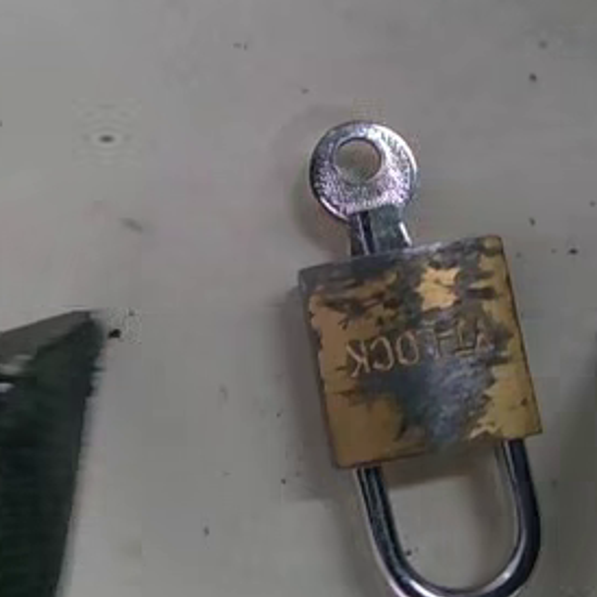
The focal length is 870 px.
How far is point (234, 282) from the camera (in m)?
0.11
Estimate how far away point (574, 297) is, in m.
0.10
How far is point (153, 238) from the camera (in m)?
0.11
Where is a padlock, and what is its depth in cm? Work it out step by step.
Pixel: (415, 325)
Endpoints: (322, 388), (523, 348)
Size in the image = sqrt((523 - 322)^2 + (388 - 348)^2) = 205 px
Actual size: about 2.3 cm
Depth = focal length * actual size / size in the image = 870 * 2.3 / 205 = 9.8 cm
